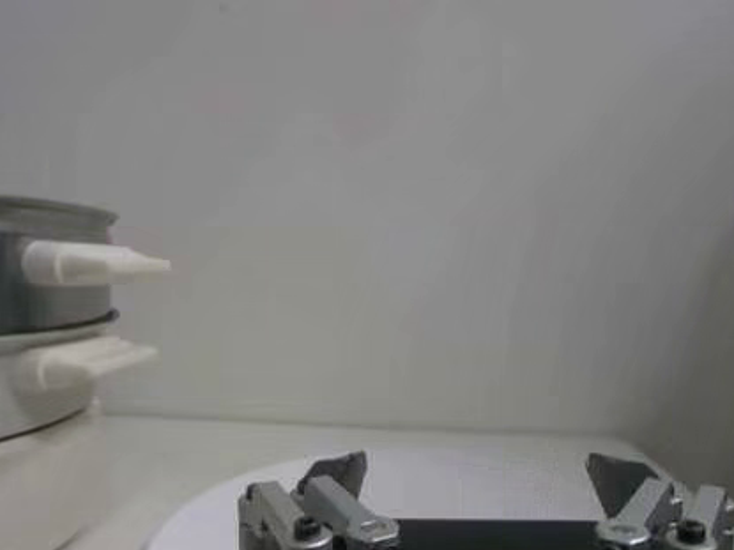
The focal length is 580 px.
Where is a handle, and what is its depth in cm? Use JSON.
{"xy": [59, 262], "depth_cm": 30.8}
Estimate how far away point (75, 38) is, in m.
0.620
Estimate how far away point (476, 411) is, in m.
0.726
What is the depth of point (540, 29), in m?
0.673
